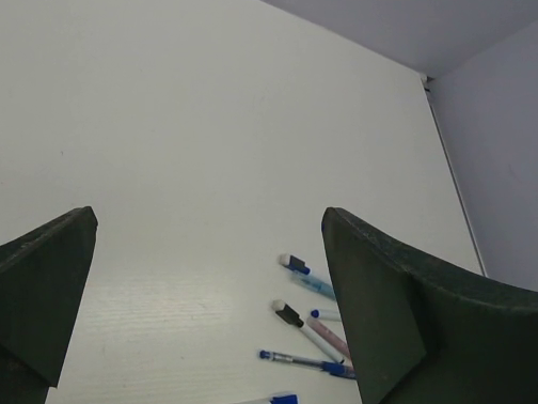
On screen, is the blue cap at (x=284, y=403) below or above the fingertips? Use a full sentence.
The blue cap at (x=284, y=403) appears below the fingertips in the picture.

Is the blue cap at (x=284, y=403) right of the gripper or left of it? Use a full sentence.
The side of the gripper that the blue cap at (x=284, y=403) is on is the right.

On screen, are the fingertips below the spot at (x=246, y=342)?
No.

